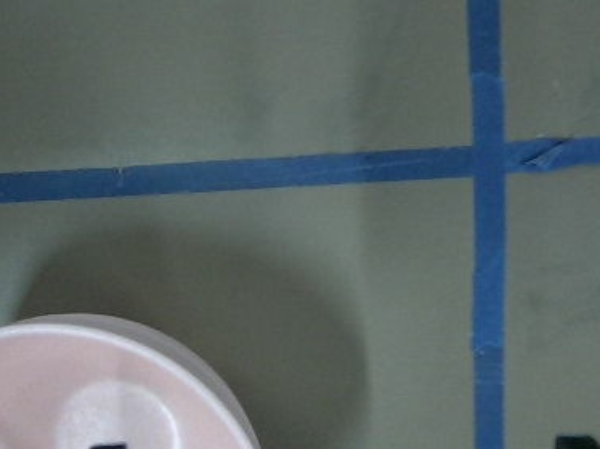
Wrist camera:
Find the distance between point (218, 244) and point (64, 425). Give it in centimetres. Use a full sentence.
The Euclidean distance from point (218, 244) to point (64, 425) measures 8.4 centimetres.
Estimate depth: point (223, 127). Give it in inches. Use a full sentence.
The distance from the camera to point (223, 127) is 9.3 inches.
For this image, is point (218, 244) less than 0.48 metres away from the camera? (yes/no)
yes
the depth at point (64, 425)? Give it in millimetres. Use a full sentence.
In camera coordinates, point (64, 425) has a depth of 258 millimetres.
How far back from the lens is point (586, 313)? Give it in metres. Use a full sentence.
The distance between the lens and point (586, 313) is 0.244 metres.
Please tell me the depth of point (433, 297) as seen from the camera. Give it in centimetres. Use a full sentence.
Measured from the camera, point (433, 297) is 24.5 centimetres away.
